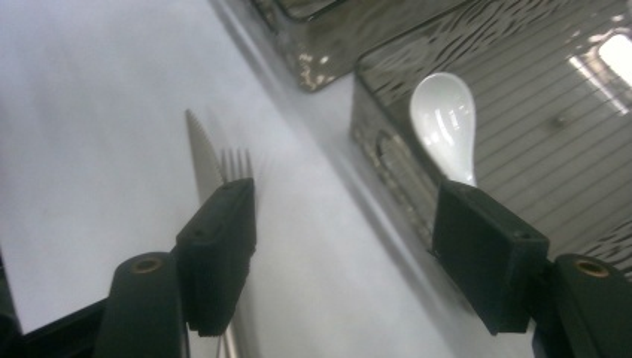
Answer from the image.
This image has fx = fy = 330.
Question: Judging by the image, how wide do you think the white spoon is? Roughly is fine.
Answer: About 4 cm, judging by the image.

Question: Camera distance of the white spoon? Roughly is fine.
Answer: The depth is 21 cm.

Question: how long is the white spoon actually, not in the image
Roughly is fine.
Answer: Roughly 6 cm.

